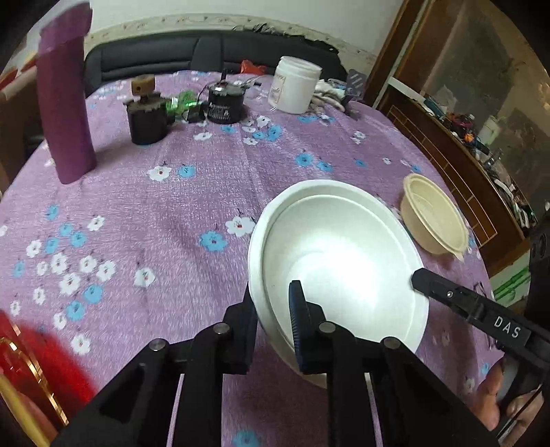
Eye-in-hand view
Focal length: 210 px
> Report the depth value at the surface at (424, 188). Tell me briefly.
The surface at (424, 188) has a depth from the camera of 294 mm.
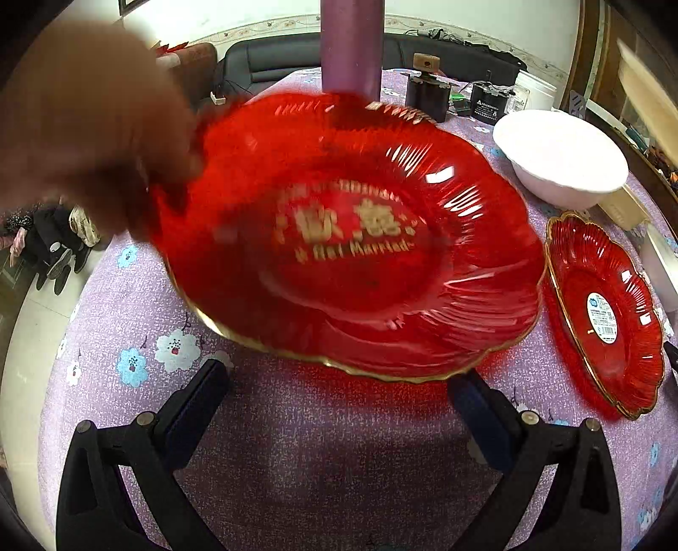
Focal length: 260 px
> Report the depth value at the surface at (195, 105). Tell me briefly.
The surface at (195, 105) has a depth from the camera of 1011 mm.
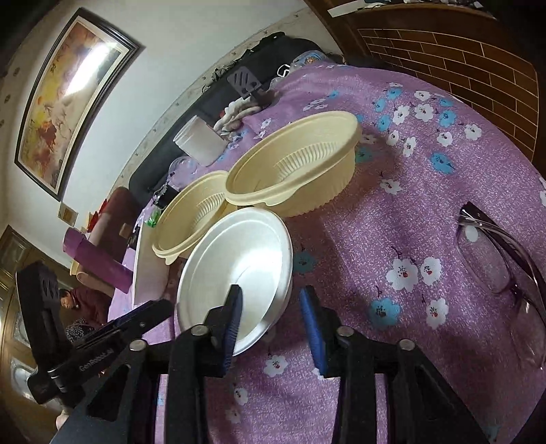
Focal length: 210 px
> Report the depth value at the surface at (422, 345). Tell me briefly.
The surface at (422, 345) has a depth from the camera of 86 mm.
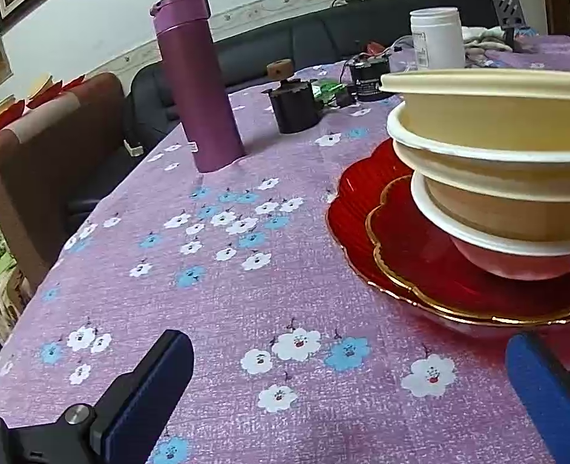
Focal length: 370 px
> Report the depth value at the surface at (235, 256). Tell me briefly.
The surface at (235, 256) has a depth from the camera of 284 mm.
